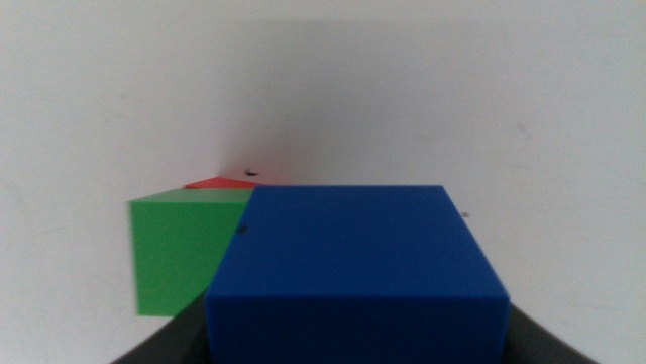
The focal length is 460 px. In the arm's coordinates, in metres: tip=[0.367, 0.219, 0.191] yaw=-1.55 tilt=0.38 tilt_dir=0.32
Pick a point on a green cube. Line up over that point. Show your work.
Green cube: at (185, 218)
Going straight down, the gripper lands at: (344, 307)
Offset right in the picture ≈ -0.066 m
Offset up in the picture ≈ 0.019 m
Picture right, in the arm's axes = (cos(yaw), sin(yaw)) = (cos(-1.55), sin(-1.55)) = (0.021, -1.000)
Picture up, in the arm's axes = (-sin(yaw), cos(yaw)) = (1.000, 0.021)
Move = offset right · picture right + offset up · picture up = -0.066 · (0.021, -1.000) + 0.019 · (1.000, 0.021) = (0.018, 0.066) m
New position = tip + move = (0.367, 0.219) + (0.018, 0.066) = (0.385, 0.285) m
Distance to move = √(0.018² + 0.066²) = 0.068 m
Lined up before the move (within 0.02 m)? 0.068 ≥ 0.02, so no
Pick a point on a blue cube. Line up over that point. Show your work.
Blue cube: at (357, 282)
Going straight down, the gripper lands at: (344, 307)
Offset right in the picture ≈ 0.006 m
Offset up in the picture ≈ 0.014 m
Picture right, in the arm's axes = (cos(yaw), sin(yaw)) = (cos(-1.55), sin(-1.55)) = (0.021, -1.000)
Picture up, in the arm's axes = (-sin(yaw), cos(yaw)) = (1.000, 0.021)
Move = offset right · picture right + offset up · picture up = 0.006 · (0.021, -1.000) + 0.014 · (1.000, 0.021) = (0.014, -0.006) m
New position = tip + move = (0.367, 0.219) + (0.014, -0.006) = (0.381, 0.213) m
Distance to move = √(0.014² + (-0.006)²) = 0.015 m
Lined up before the move (within 0.02 m)? 0.015 < 0.02, so yes
